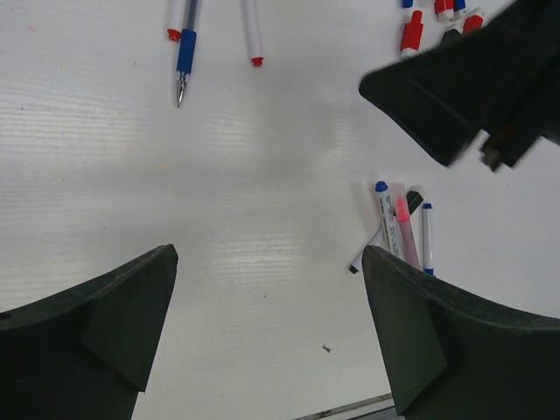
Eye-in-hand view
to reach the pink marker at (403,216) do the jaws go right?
Yes

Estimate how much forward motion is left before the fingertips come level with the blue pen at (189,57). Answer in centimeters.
16.0 cm

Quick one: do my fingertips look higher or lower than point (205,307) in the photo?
Higher

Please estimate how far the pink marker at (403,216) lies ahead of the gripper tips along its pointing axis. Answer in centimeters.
12.3 cm

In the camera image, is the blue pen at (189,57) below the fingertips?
No

